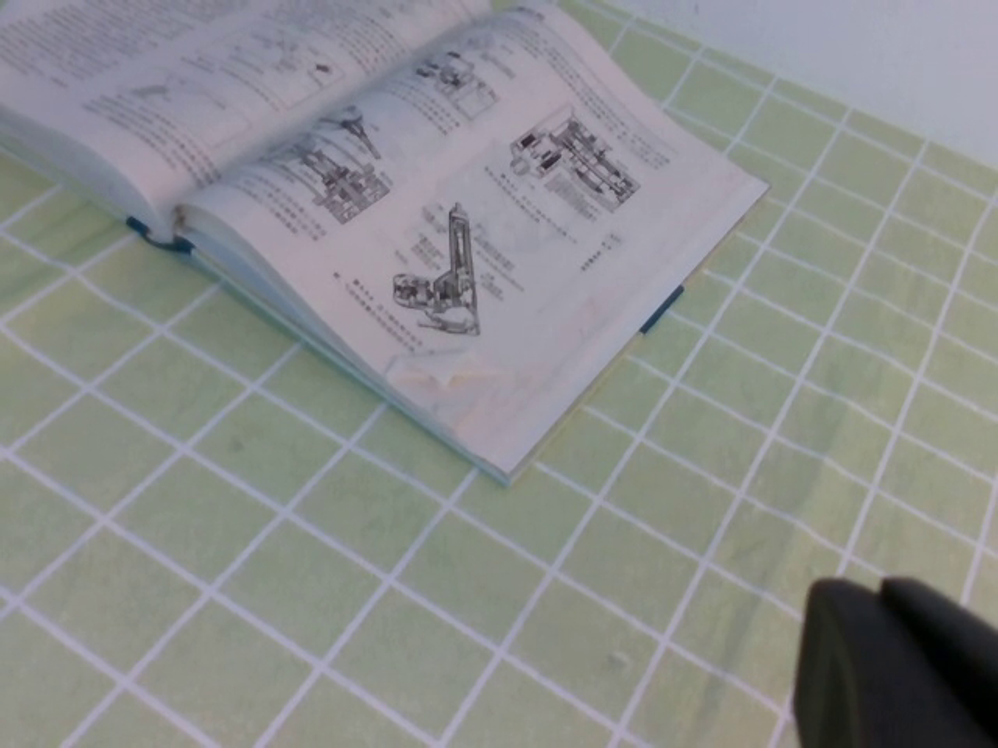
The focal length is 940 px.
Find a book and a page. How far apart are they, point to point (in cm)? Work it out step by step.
Book: at (434, 183), depth ~ 45.3 cm
Page: at (479, 225), depth ~ 45.3 cm
Difference across the image ~ 2.9 cm
Depth difference = 45.3 - 45.3 = 0.0 cm
Total distance = sqrt(difference across the image**2 + depth difference**2) = sqrt(2.9**2 + 0.0**2) = 2.9 cm
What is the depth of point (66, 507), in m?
0.349
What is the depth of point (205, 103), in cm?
45.6
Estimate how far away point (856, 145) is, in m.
0.571
